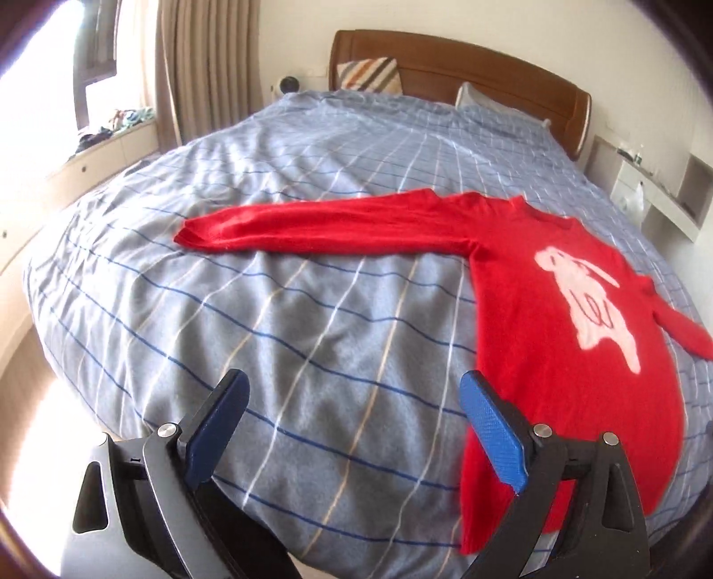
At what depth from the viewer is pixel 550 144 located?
1.04 meters

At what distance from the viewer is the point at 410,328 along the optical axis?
0.20m

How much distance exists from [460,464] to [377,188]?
35.4 cm

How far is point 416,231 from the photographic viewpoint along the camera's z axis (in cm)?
28.8

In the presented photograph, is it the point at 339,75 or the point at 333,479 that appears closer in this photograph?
the point at 333,479

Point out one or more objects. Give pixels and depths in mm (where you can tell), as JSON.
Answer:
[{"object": "grey-blue checked cover", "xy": [312, 312], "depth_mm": 203}, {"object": "wooden headboard", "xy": [468, 71], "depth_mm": 1179}, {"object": "small red sweater", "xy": [571, 339], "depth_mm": 192}, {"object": "window ledge", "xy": [103, 147]}]

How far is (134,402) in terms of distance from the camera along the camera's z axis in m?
0.15

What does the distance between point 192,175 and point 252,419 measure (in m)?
0.45

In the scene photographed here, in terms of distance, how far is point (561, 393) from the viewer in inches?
6.18

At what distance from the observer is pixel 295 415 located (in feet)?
0.49

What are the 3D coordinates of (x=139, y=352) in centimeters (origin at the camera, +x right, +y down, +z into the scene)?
(-16.6, 4.5, 16.3)

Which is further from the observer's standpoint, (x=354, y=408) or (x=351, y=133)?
(x=351, y=133)

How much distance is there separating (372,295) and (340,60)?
6.287 feet

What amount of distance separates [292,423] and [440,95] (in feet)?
6.17

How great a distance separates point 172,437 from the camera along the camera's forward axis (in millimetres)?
63

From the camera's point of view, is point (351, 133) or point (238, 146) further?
point (351, 133)

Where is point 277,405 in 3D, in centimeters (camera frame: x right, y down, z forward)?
(-4.6, 6.6, 15.2)

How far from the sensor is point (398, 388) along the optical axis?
0.17m
